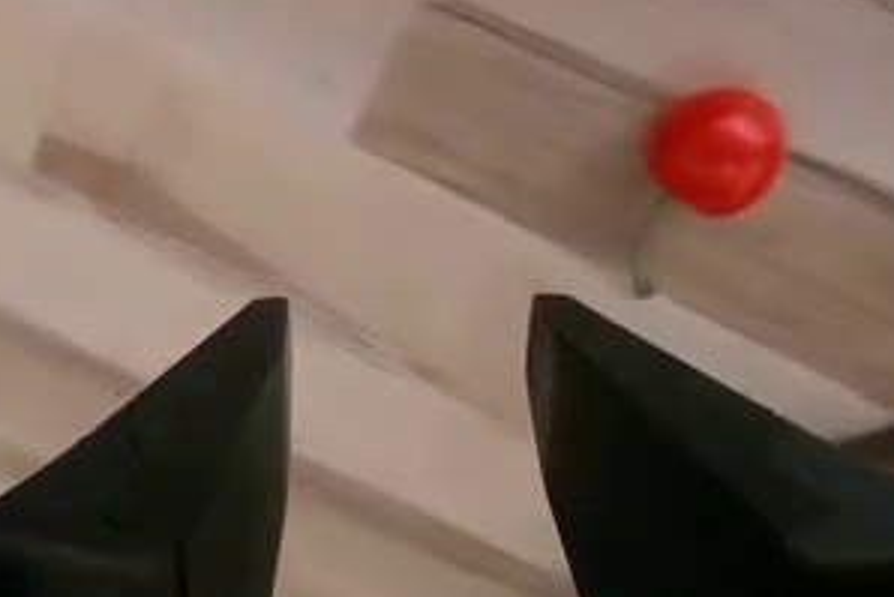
The physical width of the red cherry seen at 715,142 comes out to 2.5 centimeters.
The red cherry seen at 715,142 is at a depth of 17.9 centimeters.
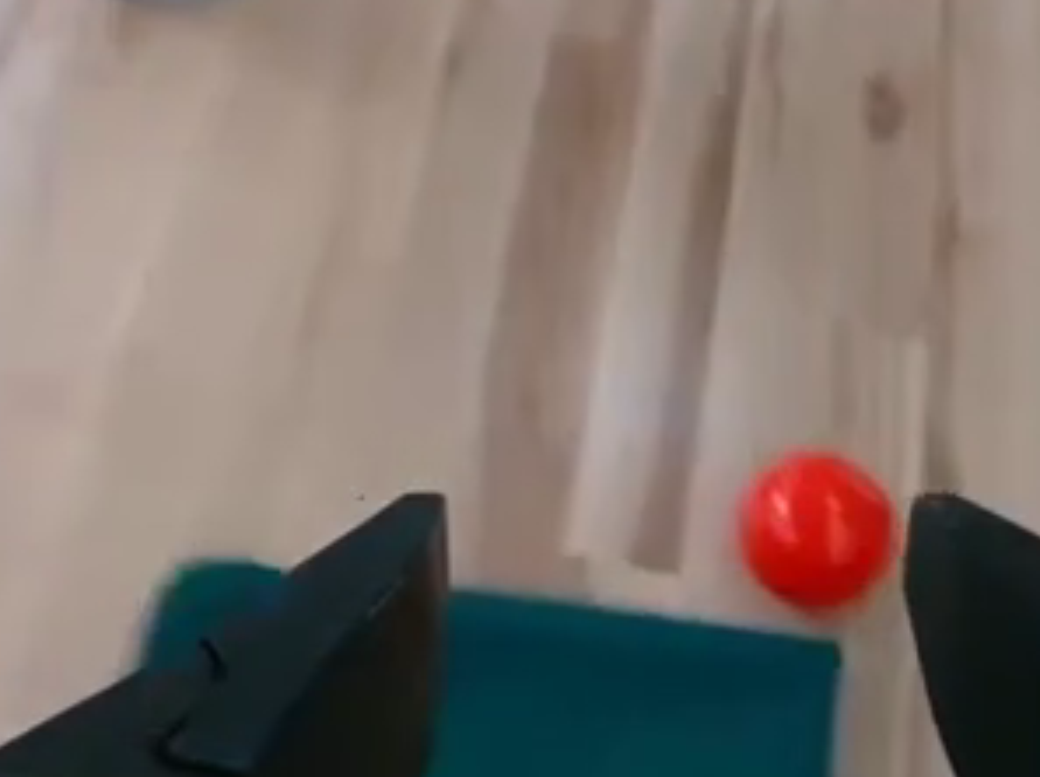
The physical width of the red ball seen at 817,505 comes out to 5.4 centimeters.
The red ball seen at 817,505 is at a depth of 40.5 centimeters.
